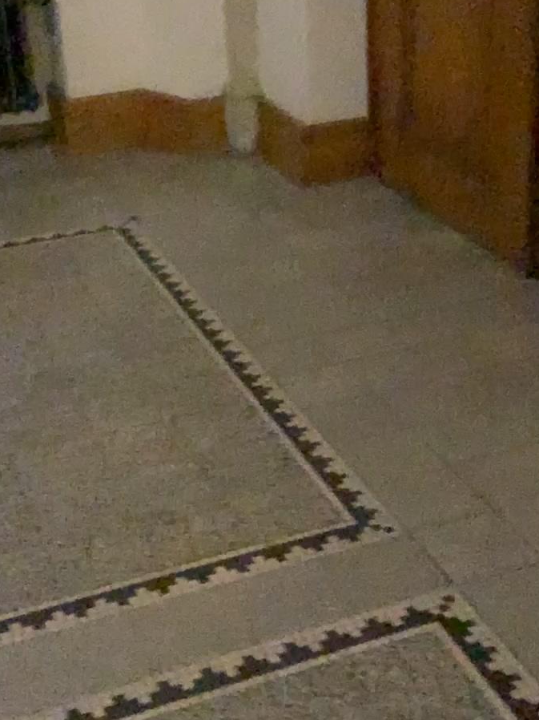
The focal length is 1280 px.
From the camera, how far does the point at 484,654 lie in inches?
89.7

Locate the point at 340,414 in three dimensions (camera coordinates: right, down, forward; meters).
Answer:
(0.17, 0.13, 3.11)

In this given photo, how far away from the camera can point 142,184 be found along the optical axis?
4.81m

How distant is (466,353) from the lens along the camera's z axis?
11.1ft

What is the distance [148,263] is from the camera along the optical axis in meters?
4.07

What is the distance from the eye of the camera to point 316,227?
4.34 metres

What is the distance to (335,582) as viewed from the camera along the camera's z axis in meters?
2.51

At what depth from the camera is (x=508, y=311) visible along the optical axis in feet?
11.9

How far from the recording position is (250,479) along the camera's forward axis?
287 cm

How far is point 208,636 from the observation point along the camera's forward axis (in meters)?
2.38
